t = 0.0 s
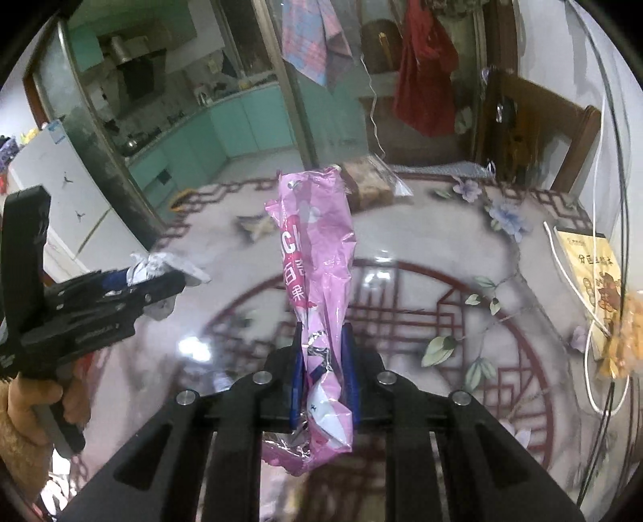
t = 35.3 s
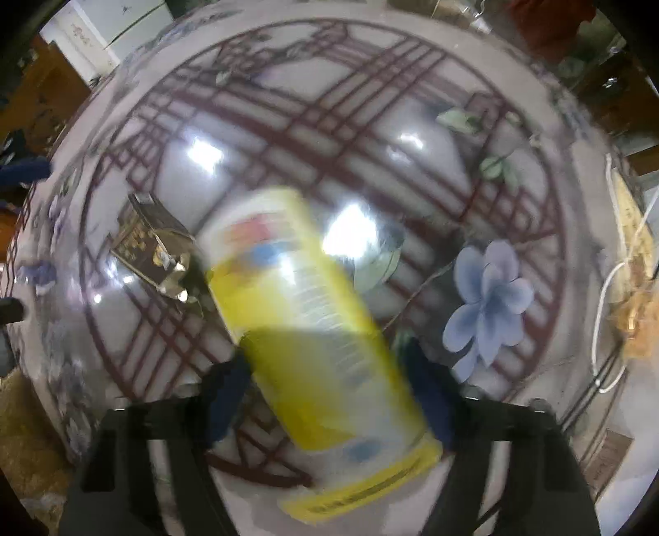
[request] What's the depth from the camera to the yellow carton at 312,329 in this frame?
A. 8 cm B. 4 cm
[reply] A
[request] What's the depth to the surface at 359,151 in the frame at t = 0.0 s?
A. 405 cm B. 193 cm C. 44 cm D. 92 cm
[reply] D
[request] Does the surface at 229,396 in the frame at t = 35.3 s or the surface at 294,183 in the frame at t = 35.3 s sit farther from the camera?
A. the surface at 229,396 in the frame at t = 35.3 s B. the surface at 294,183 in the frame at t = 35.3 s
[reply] B
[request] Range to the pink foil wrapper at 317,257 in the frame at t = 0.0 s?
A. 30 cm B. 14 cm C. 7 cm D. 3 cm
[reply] B
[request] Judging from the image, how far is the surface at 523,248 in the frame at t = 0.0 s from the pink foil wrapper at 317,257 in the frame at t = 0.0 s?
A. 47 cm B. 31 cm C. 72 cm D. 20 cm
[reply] B
